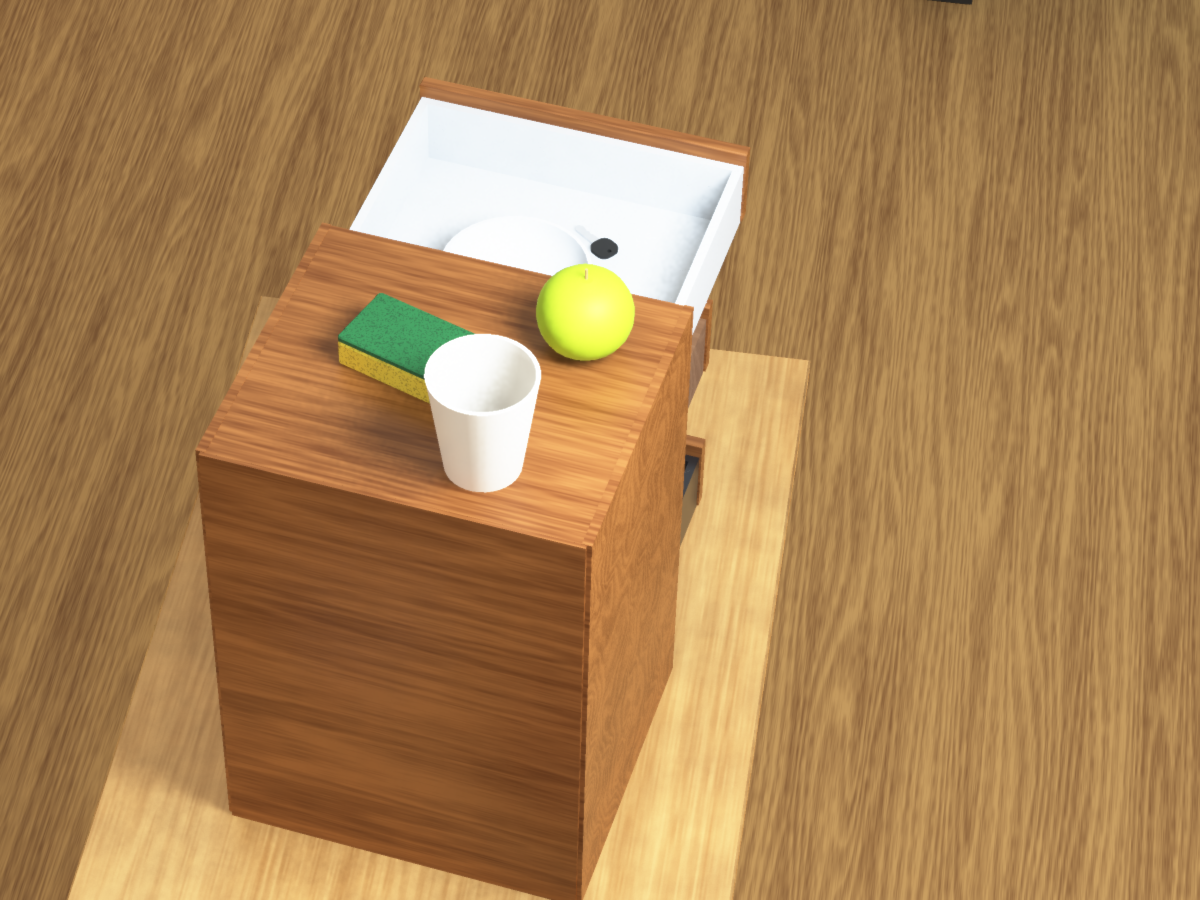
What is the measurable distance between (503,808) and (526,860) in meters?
0.067

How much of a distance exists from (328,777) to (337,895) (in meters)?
0.108

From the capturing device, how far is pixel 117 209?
181.09 inches

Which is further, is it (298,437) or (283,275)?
(283,275)

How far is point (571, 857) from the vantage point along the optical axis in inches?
110.17

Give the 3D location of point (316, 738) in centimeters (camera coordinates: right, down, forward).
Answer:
(-24.1, 24.6, 279.0)

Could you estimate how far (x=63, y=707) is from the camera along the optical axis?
3.967 meters

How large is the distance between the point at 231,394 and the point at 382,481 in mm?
156

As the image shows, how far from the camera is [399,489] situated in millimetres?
2557

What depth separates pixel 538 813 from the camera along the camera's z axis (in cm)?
276.9

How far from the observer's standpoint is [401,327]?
2640mm

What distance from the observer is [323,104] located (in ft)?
15.649

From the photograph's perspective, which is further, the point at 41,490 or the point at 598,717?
the point at 41,490

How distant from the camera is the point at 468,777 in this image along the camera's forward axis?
9.068 feet

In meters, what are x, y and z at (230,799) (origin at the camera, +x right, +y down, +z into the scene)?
(-0.327, 0.309, 2.897)

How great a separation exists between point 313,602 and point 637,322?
1.151 feet

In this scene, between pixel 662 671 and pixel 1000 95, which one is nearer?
pixel 662 671
